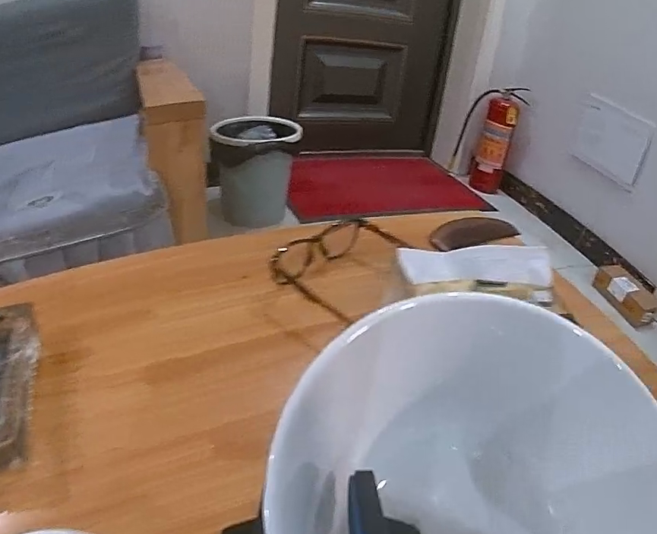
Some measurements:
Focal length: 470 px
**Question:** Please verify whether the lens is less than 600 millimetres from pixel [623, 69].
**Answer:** nope

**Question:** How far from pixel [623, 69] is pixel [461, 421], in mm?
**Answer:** 1814 millimetres

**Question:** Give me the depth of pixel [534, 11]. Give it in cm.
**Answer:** 167.9 centimetres

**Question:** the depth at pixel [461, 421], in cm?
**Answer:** 14.0 centimetres

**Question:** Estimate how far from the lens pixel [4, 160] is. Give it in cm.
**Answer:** 104.0 centimetres

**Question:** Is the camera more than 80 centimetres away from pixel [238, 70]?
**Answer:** yep

